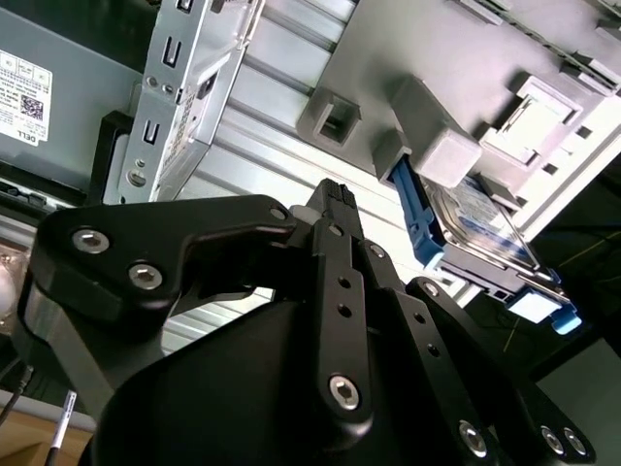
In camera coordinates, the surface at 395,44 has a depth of 30 cm.
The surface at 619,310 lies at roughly 149 cm from the camera.
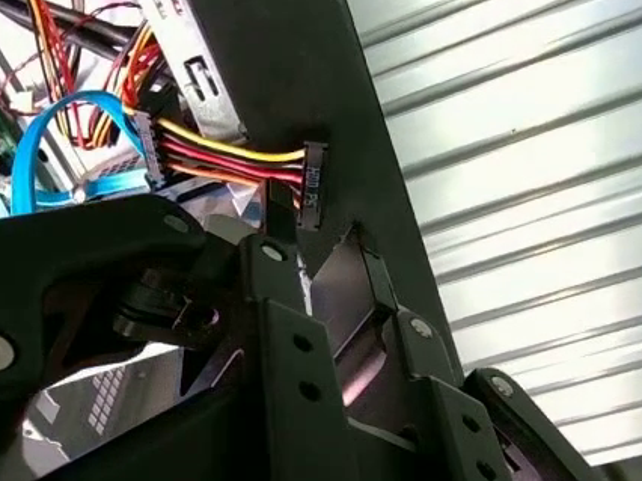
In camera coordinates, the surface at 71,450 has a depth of 25 cm.
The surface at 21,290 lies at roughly 8 cm from the camera.
